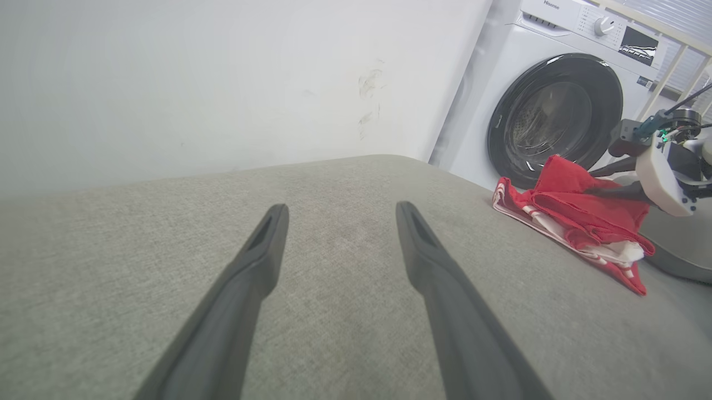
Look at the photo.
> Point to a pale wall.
(194, 83)
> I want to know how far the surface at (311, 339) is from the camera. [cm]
13.7
